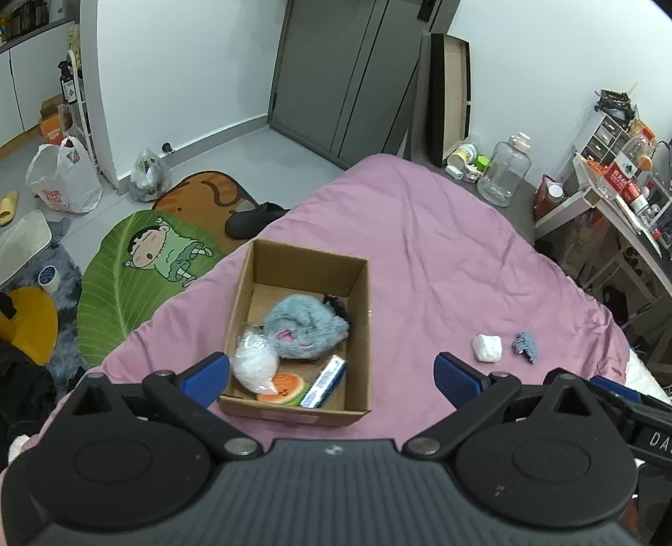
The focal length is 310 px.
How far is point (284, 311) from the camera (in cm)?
35.5
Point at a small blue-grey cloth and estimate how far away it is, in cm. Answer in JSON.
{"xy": [525, 345], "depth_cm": 45.7}
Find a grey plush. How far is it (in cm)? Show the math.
Location: (302, 328)
Opposite edges: (286, 296), (323, 355)
Size in the image = √((323 - 286)² + (355 - 296)²) = 70 px
True size ≈ 8.2 cm
Depth = focal length × true size / size in the image = 310 × 8.2 / 70 = 36.3 cm
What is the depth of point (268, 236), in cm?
51.0
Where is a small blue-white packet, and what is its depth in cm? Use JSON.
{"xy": [325, 379], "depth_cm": 33.7}
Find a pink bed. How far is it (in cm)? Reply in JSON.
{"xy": [441, 252], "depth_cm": 57.2}
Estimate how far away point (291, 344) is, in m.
0.355
